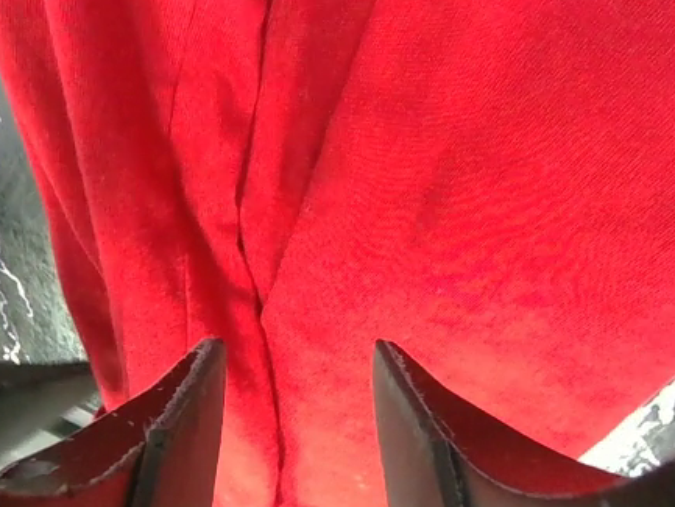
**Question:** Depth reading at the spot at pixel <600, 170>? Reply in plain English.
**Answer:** From where the picture was taken, the spot at pixel <600, 170> is about 14.0 centimetres away.

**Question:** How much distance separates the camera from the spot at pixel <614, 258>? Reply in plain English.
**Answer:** The spot at pixel <614, 258> sits 15.2 centimetres from the camera.

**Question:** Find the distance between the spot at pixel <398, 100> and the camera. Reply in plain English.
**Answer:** The distance between the lens and the spot at pixel <398, 100> is 14.4 centimetres.

